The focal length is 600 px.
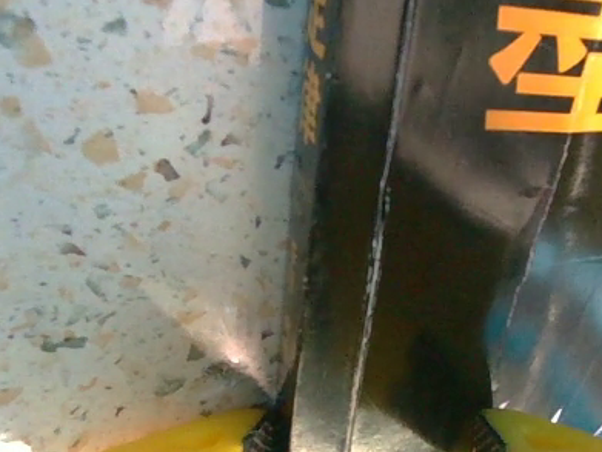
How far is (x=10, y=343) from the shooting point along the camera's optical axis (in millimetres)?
74

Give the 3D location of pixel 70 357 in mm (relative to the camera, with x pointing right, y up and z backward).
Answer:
(-28, -16, -78)

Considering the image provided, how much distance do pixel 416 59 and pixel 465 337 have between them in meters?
0.039

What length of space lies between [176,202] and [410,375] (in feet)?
0.124

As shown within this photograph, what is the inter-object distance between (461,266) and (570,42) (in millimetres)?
29

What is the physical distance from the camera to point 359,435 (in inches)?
3.24

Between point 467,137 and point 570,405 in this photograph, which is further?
point 570,405

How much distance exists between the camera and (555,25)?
5.9 cm

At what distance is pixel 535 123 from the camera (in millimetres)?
65

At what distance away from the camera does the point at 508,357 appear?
8.2cm

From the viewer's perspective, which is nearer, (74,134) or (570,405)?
(74,134)

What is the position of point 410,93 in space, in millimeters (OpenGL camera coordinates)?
(11, 13, -60)

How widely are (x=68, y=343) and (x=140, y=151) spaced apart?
27mm

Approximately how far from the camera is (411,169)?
0.064 m

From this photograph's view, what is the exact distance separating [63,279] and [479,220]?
0.049 m

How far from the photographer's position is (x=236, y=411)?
0.290 feet

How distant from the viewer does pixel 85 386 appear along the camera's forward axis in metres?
0.080

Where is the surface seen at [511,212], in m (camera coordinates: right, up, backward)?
(0.025, 0.002, -0.070)

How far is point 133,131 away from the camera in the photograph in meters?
0.066

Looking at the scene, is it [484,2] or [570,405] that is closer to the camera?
[484,2]
